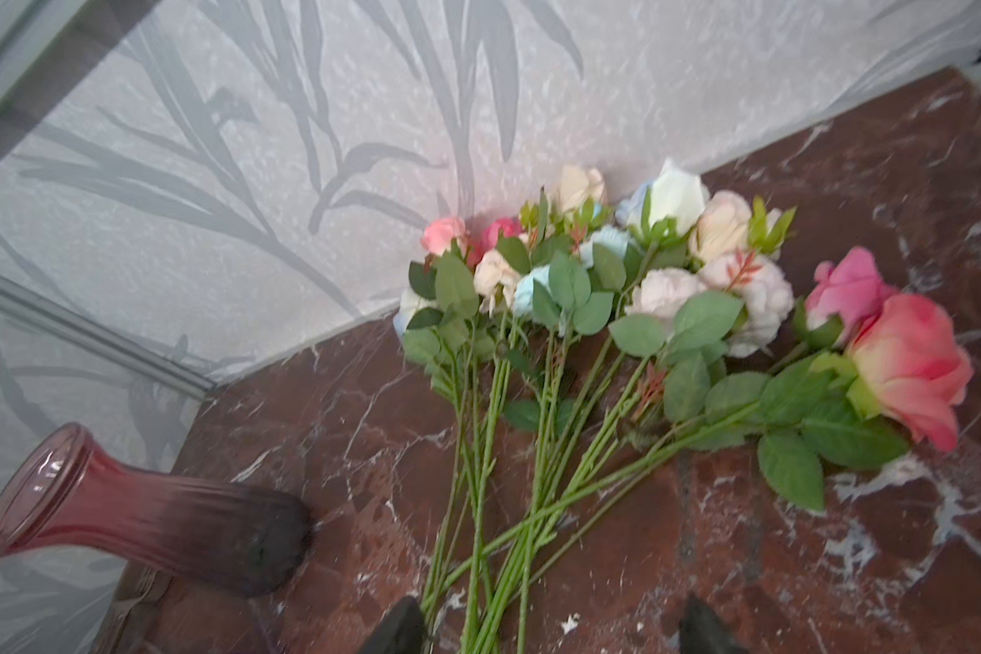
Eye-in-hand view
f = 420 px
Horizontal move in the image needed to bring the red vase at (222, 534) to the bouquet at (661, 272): right.
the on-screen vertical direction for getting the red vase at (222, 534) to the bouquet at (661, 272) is up
